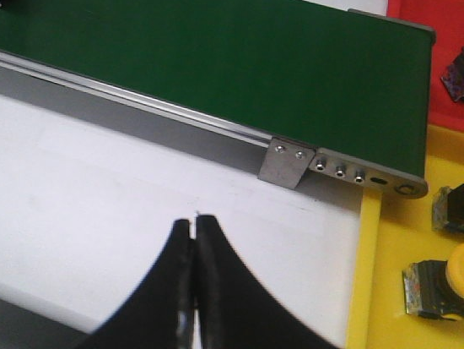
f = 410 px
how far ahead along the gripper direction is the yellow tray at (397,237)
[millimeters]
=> 195 millimeters
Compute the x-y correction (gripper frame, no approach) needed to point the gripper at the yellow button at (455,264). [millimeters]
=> Right by 159 millimeters and down by 93 millimeters
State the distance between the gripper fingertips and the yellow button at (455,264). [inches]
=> 8.6 inches
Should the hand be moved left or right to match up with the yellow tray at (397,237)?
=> Right
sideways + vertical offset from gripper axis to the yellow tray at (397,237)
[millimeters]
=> Right by 164 millimeters and down by 126 millimeters
